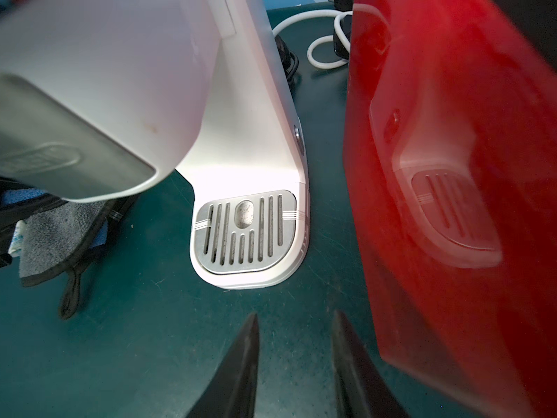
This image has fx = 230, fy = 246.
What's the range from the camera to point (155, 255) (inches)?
10.5 in

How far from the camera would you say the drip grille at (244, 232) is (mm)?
225 mm

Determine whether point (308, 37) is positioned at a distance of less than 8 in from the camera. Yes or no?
No

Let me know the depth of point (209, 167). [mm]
226 mm

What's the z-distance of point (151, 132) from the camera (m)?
0.079 m

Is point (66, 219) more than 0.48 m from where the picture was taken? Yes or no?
No

